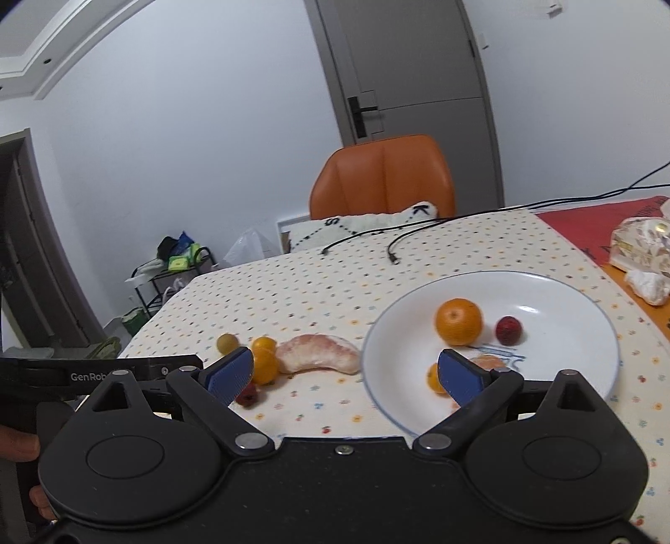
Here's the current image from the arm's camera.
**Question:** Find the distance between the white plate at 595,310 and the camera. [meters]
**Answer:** The white plate at 595,310 sits about 0.199 meters away.

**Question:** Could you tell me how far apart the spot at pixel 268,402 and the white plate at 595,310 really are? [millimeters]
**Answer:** Roughly 300 millimeters in a straight line.

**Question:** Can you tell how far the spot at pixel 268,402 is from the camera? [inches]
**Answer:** About 10.4 inches from the camera.

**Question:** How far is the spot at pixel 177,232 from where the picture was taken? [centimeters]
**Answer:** Close to 190.9 centimeters.

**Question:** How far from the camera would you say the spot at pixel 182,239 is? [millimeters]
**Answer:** It's 1833 millimeters away.

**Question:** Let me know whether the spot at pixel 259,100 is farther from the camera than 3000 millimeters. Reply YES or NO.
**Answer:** NO.

